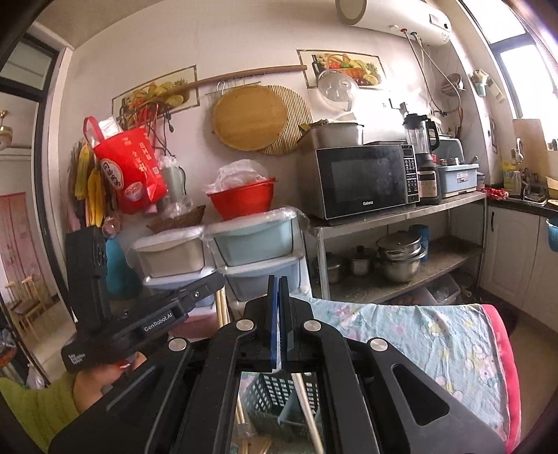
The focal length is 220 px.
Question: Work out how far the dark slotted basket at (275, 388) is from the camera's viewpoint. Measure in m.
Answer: 0.296 meters

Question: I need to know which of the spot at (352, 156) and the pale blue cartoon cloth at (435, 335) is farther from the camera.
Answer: the spot at (352, 156)

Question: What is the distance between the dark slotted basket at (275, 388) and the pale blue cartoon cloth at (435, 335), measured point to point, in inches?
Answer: 15.9 inches

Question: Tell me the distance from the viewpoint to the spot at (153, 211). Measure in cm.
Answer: 96.8 centimeters

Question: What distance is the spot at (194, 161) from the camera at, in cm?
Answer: 100.8 centimeters

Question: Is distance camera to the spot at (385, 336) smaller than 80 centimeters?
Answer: yes

